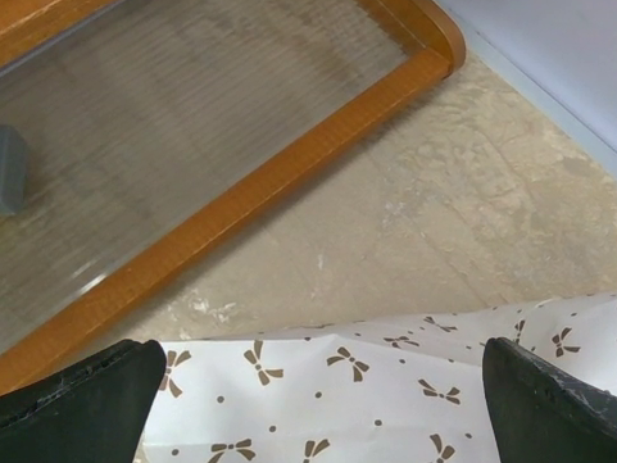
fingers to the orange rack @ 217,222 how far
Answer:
It's 158mm.
